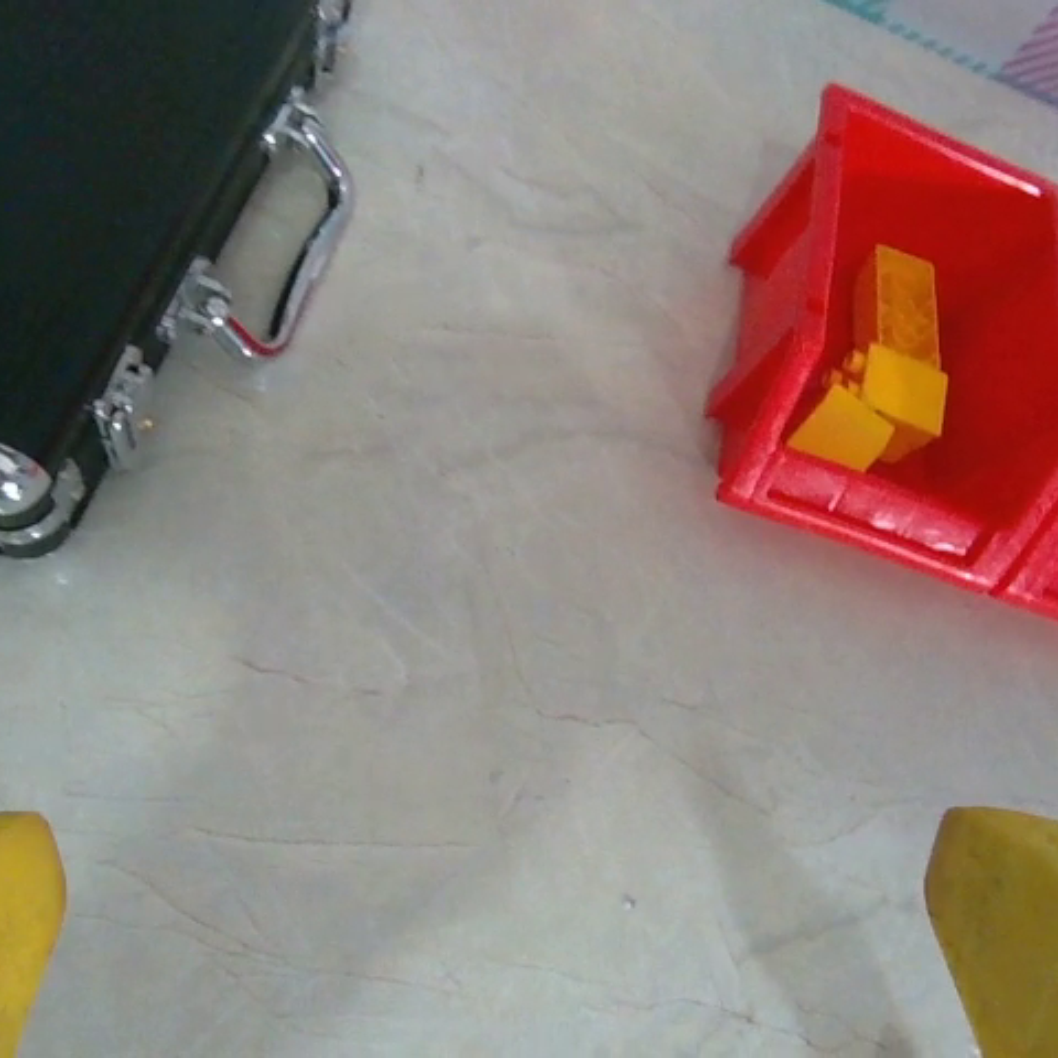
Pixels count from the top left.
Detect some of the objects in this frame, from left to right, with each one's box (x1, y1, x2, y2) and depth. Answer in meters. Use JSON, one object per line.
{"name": "yellow toy block", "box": [787, 381, 895, 472], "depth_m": 0.354}
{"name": "yellow toy block", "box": [849, 344, 948, 463], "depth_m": 0.360}
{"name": "yellow toy block", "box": [853, 245, 941, 368], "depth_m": 0.397}

